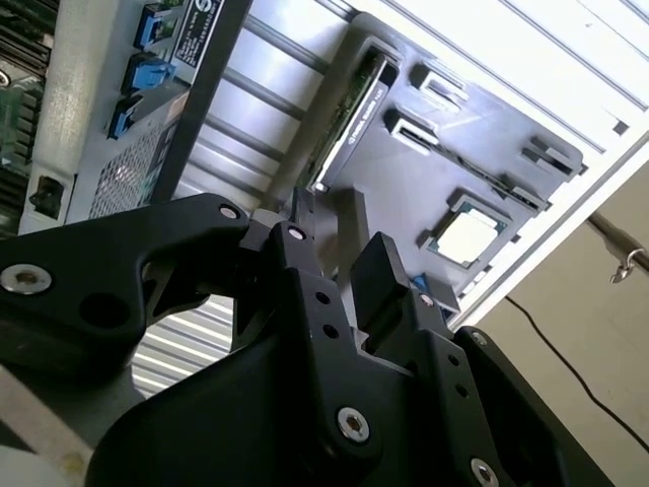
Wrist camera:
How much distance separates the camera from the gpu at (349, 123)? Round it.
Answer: 0.24 metres
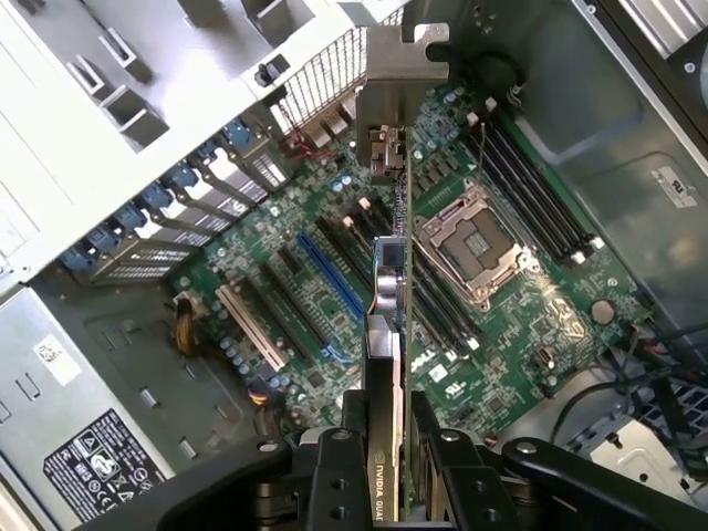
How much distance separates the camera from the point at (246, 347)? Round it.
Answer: 0.38 metres
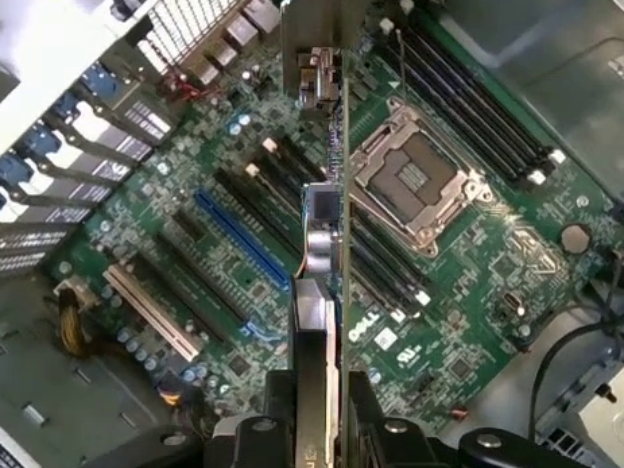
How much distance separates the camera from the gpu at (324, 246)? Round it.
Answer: 0.17 metres
